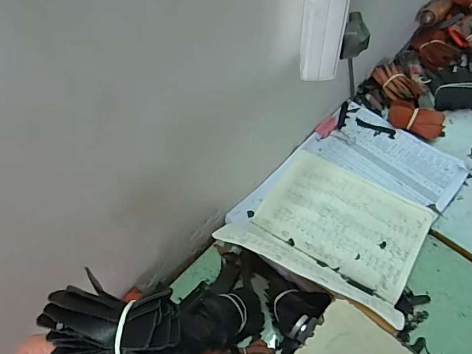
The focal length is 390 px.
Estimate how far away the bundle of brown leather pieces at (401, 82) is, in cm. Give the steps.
Opposite edges: (375, 67), (414, 100)
Real size ~ 8.5 cm
Apparent size = sqrt((414 - 375)**2 + (100 - 67)**2) = 51 px
Depth = focal length * real size / apparent size = 390 * 8.5 / 51 = 65.0 cm
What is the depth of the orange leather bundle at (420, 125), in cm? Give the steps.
Opposite edges: (388, 111), (443, 129)
Real size ~ 9.2 cm
Apparent size = sqrt((443 - 388)**2 + (129 - 111)**2) = 58 px
Depth = focal length * real size / apparent size = 390 * 9.2 / 58 = 61.9 cm
